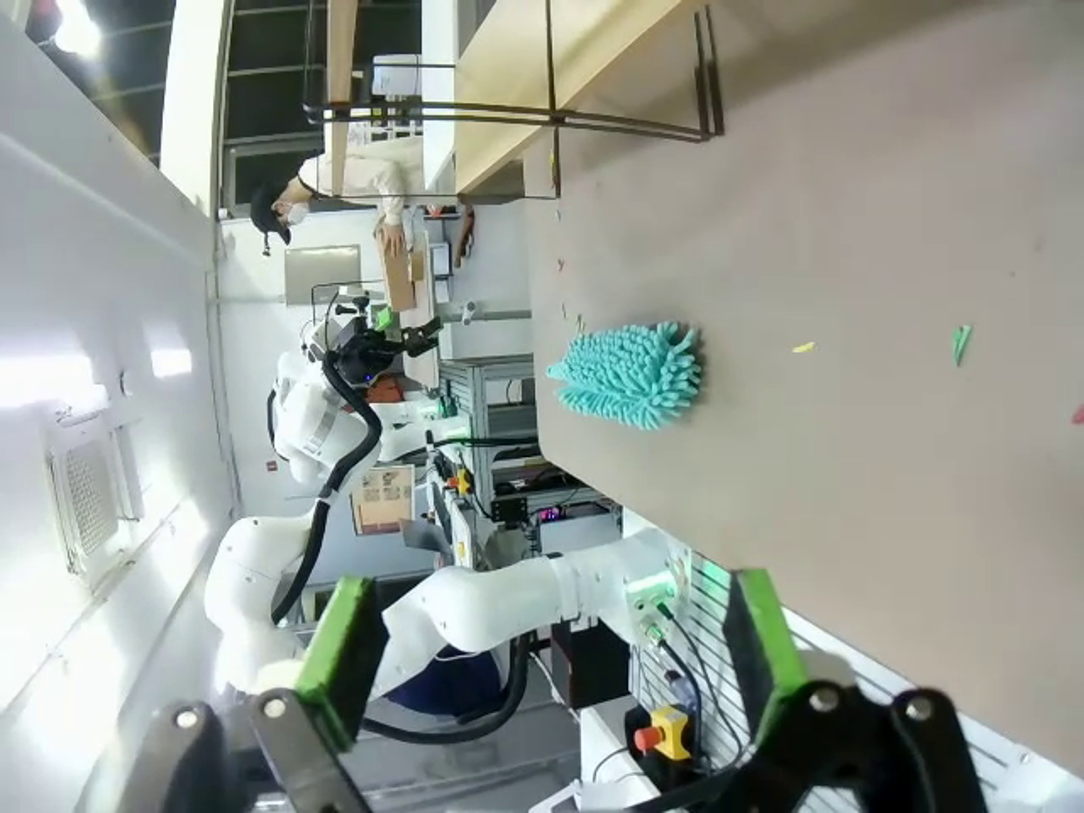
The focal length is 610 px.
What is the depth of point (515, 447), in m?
2.860
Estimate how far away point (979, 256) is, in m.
0.284
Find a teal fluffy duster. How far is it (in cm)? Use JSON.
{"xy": [634, 376], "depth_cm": 63.1}
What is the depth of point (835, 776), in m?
0.079
